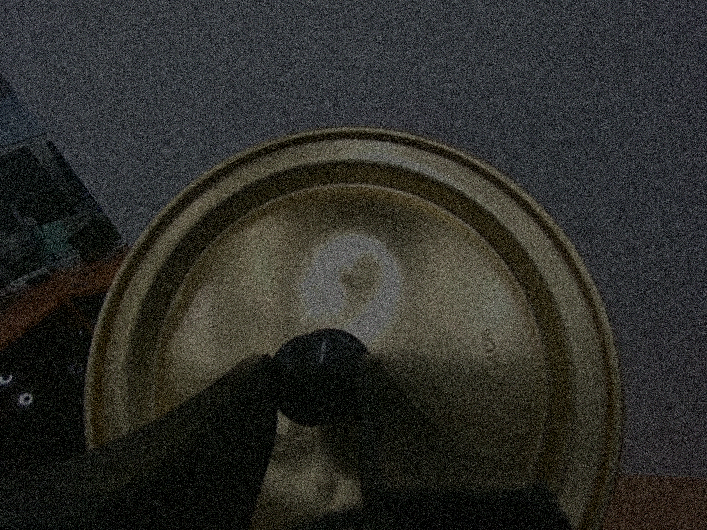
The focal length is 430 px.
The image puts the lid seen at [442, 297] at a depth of 0.141 m.
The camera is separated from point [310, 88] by 0.319 m.
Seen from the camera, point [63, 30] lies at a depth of 0.340 m.
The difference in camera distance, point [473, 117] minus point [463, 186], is 0.164 m.
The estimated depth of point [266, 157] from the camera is 0.152 m.
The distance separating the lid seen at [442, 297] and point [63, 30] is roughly 0.386 m.
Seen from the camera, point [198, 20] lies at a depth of 0.310 m.
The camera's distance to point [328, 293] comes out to 0.146 m.
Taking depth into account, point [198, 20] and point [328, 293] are 0.272 m apart.
